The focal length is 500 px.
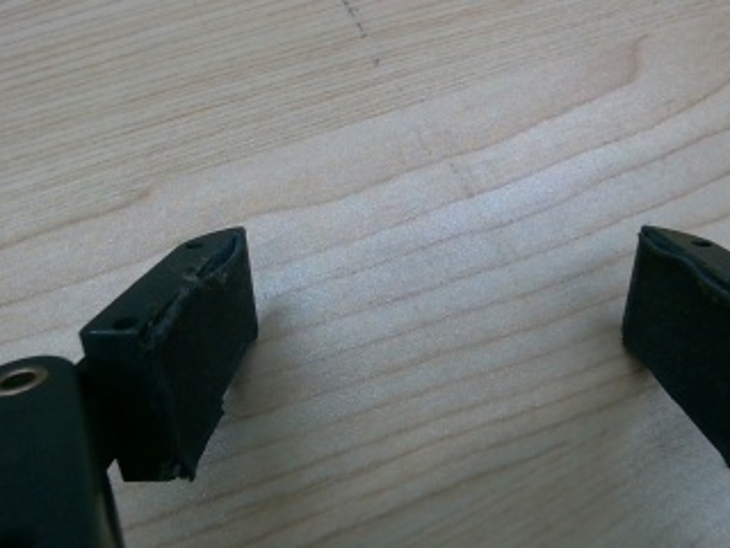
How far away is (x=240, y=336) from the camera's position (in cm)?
9.0

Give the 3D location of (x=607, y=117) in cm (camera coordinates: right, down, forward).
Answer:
(6.2, -4.0, 12.2)

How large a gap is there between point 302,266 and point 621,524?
80 millimetres

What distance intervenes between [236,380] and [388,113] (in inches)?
2.93

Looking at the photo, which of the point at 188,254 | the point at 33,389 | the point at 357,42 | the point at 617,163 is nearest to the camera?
the point at 33,389

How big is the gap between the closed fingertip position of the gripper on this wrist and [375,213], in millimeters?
17

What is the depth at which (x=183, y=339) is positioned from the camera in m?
0.072

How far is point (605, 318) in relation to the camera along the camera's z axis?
10.0 cm

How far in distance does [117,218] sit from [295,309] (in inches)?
1.90

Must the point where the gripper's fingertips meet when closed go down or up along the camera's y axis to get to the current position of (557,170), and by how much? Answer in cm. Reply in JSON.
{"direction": "up", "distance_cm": 2.1}

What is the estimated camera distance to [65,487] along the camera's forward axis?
0.051m

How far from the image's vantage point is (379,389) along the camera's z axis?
98 mm

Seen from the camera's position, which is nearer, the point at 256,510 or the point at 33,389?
the point at 33,389

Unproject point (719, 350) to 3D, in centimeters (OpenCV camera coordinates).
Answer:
(5.1, 1.1, 6.6)

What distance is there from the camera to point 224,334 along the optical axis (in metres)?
0.084

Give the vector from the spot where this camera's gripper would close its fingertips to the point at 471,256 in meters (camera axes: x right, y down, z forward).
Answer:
(0.009, 0.001, 0.001)

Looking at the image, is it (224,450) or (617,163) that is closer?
(224,450)

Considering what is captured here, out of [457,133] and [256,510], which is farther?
[457,133]

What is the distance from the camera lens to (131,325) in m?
0.067

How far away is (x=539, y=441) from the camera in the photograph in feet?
0.299

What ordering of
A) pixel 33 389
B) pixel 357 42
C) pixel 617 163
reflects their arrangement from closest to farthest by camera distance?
1. pixel 33 389
2. pixel 617 163
3. pixel 357 42

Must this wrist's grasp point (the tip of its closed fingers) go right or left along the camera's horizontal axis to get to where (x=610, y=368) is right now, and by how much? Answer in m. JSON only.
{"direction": "right", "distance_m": 0.035}

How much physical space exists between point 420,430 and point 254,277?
0.048m

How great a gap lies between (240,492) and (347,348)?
0.033 meters

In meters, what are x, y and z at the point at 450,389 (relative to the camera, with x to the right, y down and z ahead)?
(0.017, 0.023, 0.097)

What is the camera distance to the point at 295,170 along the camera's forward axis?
121 millimetres

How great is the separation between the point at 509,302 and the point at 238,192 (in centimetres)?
6.7
